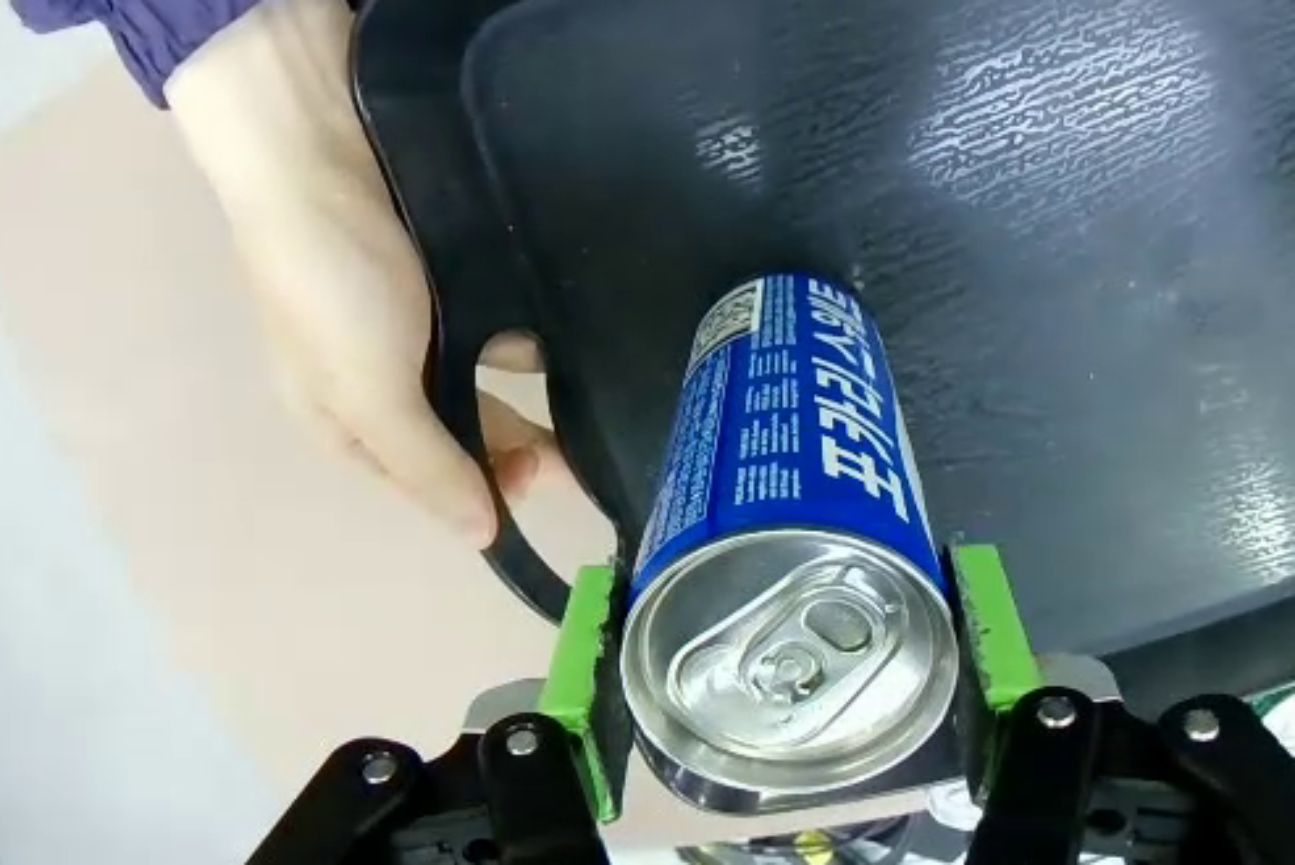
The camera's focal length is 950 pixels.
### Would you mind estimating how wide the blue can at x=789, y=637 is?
I'd estimate 4.3 centimeters.

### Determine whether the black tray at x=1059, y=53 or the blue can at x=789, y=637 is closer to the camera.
Going with the blue can.

